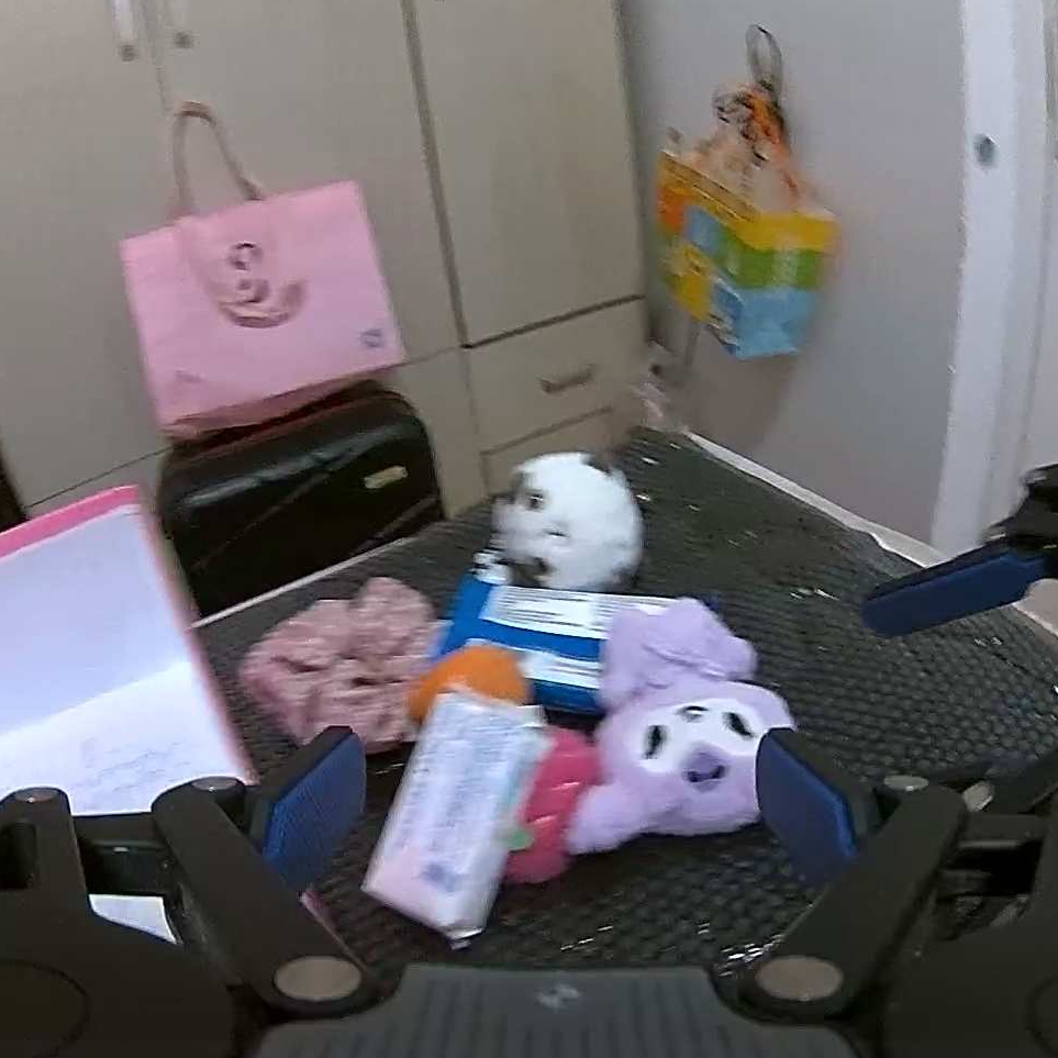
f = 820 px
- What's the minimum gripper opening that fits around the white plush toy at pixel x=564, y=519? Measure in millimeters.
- Measured across, the white plush toy at pixel x=564, y=519 comes to 74 millimeters.
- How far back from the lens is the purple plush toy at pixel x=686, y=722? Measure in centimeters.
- The purple plush toy at pixel x=686, y=722 is at a depth of 29.8 centimeters.
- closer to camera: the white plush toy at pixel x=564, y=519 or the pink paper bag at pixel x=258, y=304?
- Between the white plush toy at pixel x=564, y=519 and the pink paper bag at pixel x=258, y=304, the one more in the foreground is the white plush toy.
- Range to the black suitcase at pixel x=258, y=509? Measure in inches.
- The distance between the lens and the black suitcase at pixel x=258, y=509 is 36.6 inches.
